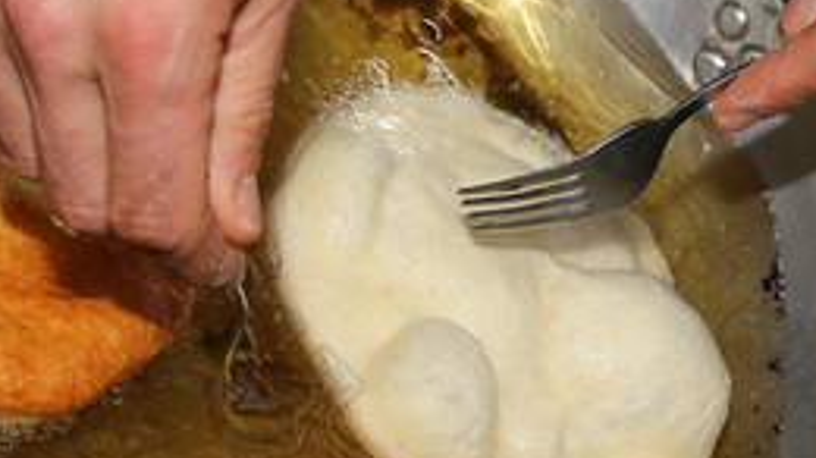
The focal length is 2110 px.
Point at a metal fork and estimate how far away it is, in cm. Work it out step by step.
Pixel: (585, 174)
Edges: (472, 230), (745, 64)
Size in pixels = sqrt((745 - 472)^2 + (230 - 64)^2) = 320 px
Real size ≈ 9.0 cm
Depth = focal length * real size / size in pixels = 2110 * 9.0 / 320 = 59.3 cm
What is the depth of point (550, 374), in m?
0.61
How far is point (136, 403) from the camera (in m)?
0.57
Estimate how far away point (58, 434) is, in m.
0.56
